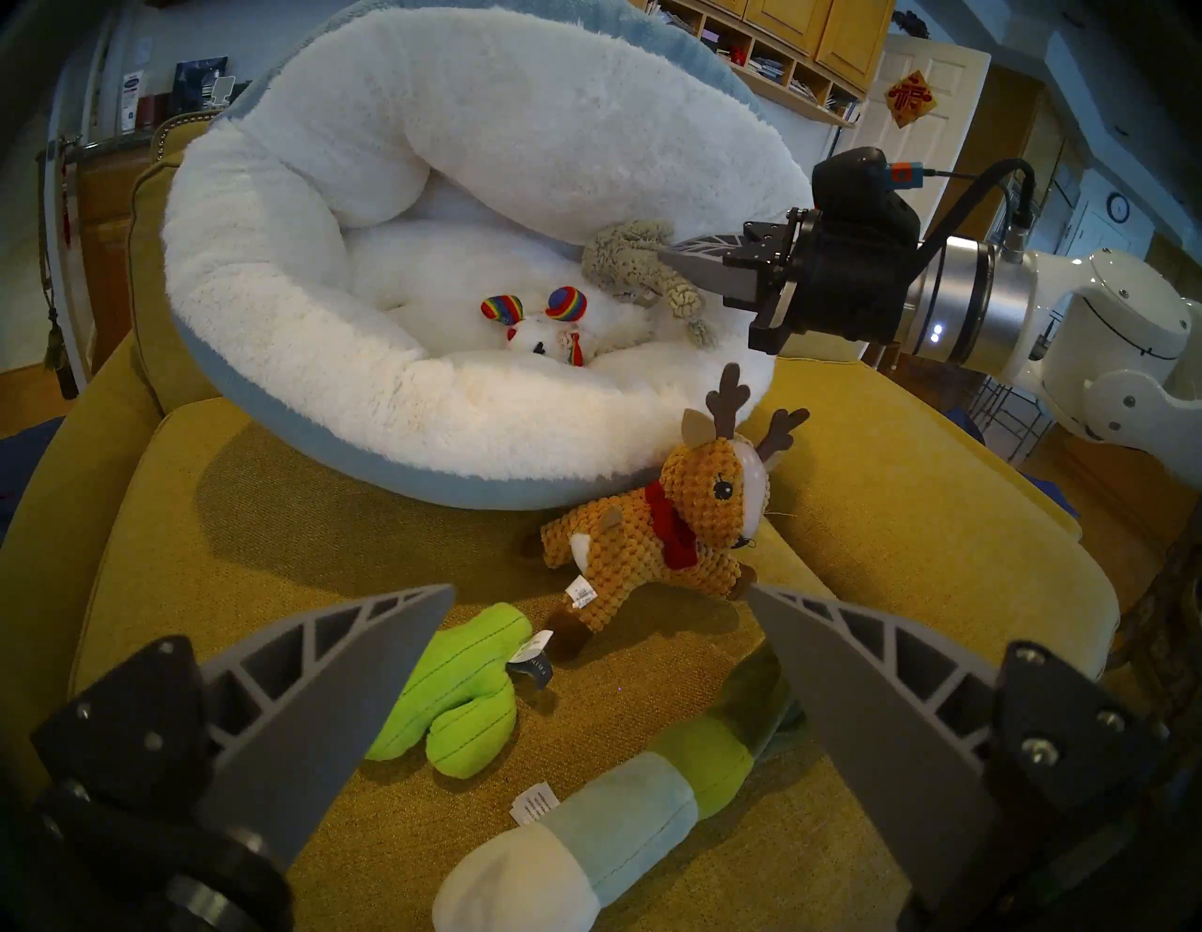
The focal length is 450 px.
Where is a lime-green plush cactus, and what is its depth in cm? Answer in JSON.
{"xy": [457, 697], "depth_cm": 21.0}
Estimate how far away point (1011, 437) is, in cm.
305.0
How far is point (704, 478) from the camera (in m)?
0.264
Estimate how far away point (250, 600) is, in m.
0.252
